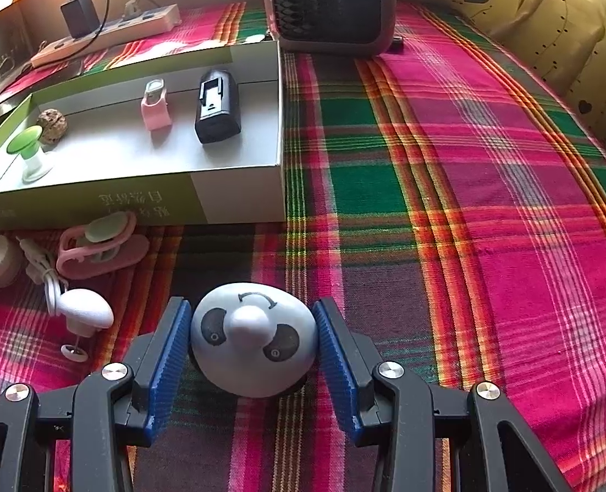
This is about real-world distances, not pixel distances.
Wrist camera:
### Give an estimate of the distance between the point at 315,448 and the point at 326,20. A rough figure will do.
12 in

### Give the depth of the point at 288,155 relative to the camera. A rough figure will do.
8 in

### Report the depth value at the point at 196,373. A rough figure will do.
5 in

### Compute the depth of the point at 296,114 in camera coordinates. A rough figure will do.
9 in

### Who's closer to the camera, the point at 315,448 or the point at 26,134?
The point at 315,448

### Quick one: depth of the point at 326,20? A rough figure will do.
9 in

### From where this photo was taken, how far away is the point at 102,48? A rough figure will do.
14 in

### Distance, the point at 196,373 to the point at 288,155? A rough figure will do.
5 in

